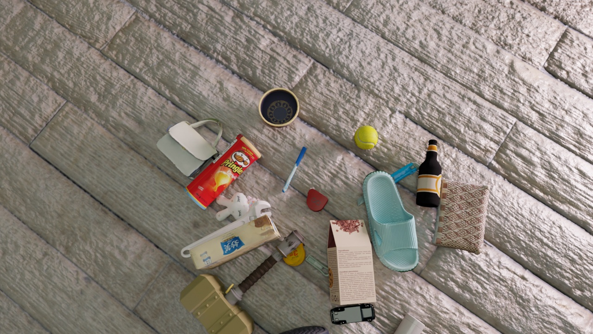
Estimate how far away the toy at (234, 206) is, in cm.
115.9
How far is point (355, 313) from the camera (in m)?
1.07
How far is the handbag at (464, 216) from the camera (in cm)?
112.3
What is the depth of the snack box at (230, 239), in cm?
108.0
